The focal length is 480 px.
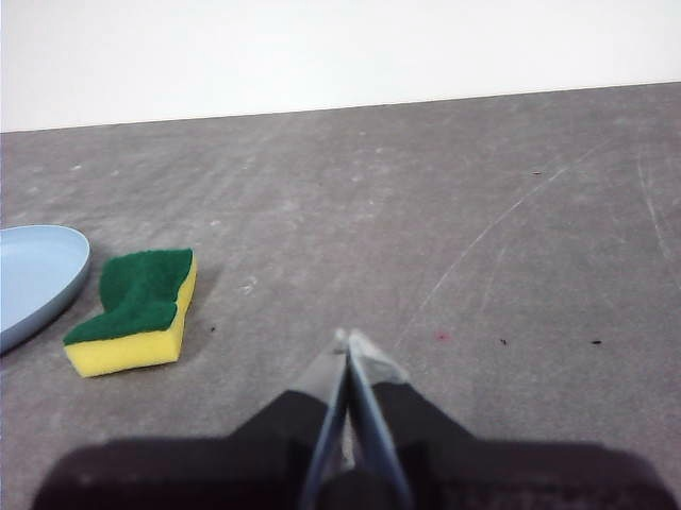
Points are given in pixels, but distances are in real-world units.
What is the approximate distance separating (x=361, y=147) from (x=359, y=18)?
223mm

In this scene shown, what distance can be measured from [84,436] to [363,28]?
638mm

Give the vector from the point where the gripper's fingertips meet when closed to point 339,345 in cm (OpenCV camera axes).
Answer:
(-0.2, -0.2, -1.0)

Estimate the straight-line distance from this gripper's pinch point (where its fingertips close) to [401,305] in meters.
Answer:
0.207

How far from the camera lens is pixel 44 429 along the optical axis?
28.0cm

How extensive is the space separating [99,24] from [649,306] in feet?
2.751

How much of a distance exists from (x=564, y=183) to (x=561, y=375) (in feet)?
0.818

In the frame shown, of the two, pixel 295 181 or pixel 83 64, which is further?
pixel 83 64

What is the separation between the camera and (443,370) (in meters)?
0.283

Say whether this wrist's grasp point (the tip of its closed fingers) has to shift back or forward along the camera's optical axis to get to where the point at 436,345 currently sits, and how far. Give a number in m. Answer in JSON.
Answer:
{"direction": "forward", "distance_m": 0.167}

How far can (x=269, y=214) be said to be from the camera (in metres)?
0.481

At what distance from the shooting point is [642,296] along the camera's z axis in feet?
1.036

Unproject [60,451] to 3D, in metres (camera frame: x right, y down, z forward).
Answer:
(-0.160, 0.110, 0.266)

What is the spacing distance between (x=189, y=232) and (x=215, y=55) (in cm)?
41.7

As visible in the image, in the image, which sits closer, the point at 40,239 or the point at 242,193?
the point at 40,239

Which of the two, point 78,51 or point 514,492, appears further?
point 78,51

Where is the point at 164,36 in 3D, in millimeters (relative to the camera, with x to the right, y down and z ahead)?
(-289, -341, 756)

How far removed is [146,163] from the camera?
2.143 feet

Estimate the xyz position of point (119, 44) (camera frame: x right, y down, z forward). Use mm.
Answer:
(-367, -337, 772)

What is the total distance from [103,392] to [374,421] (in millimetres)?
269

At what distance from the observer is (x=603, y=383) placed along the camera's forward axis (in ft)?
0.861

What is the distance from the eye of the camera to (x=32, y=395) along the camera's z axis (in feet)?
1.000

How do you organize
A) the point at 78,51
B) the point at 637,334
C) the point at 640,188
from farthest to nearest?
the point at 78,51 > the point at 640,188 > the point at 637,334

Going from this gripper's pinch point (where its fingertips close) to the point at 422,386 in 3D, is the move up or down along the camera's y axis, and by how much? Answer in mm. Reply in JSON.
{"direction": "down", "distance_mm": 50}

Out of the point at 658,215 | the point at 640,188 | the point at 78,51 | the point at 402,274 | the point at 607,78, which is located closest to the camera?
the point at 402,274

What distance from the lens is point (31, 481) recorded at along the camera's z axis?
0.823 ft

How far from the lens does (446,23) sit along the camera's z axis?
0.688m
